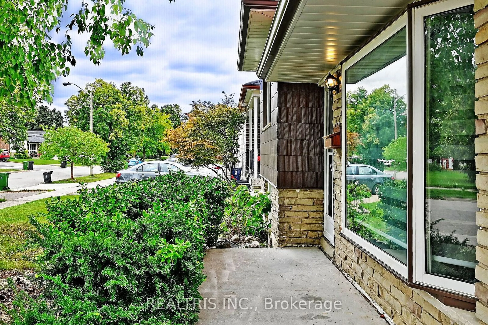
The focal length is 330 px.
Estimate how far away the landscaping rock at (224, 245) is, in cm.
581.6
